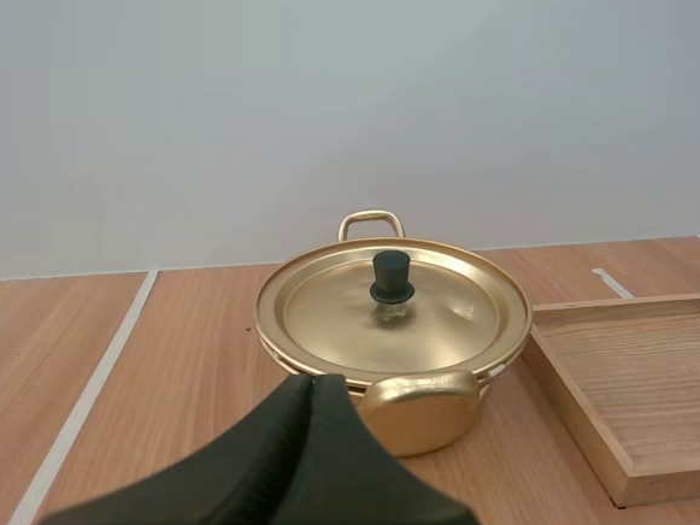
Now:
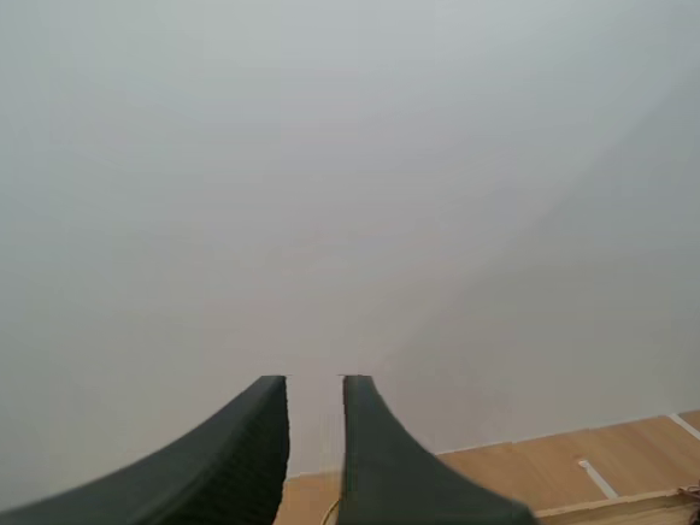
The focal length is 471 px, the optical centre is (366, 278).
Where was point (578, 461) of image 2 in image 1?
[593, 269]
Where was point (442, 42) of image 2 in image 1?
out of view
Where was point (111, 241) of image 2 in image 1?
out of view
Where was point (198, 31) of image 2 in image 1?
out of view
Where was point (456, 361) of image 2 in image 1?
[458, 128]
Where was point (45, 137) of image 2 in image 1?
out of view
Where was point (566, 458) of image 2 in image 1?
[577, 265]
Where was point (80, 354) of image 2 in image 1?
out of view
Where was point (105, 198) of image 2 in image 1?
out of view
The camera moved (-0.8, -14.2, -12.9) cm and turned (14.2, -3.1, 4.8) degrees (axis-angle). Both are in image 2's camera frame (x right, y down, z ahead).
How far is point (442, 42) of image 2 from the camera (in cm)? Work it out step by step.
Match in image 1: out of view, so can't triangulate
Depth ≈ 48.8 cm
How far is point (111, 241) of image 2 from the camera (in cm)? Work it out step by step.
Match in image 1: out of view, so can't triangulate
Depth ≈ 50.4 cm
